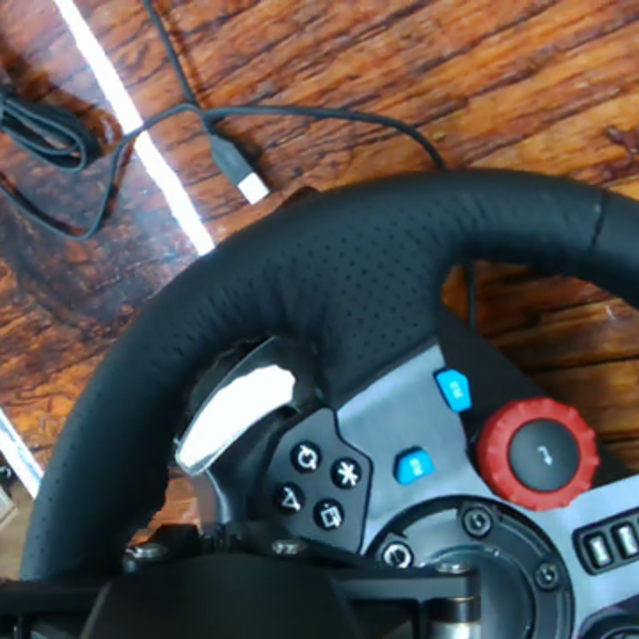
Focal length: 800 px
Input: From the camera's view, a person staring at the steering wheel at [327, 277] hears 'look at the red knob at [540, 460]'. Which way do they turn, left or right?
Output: right
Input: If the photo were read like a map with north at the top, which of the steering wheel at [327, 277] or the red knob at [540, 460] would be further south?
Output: the red knob
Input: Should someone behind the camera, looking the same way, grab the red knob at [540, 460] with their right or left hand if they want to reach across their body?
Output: left
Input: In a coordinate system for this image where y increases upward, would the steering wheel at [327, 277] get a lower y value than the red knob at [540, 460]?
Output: no
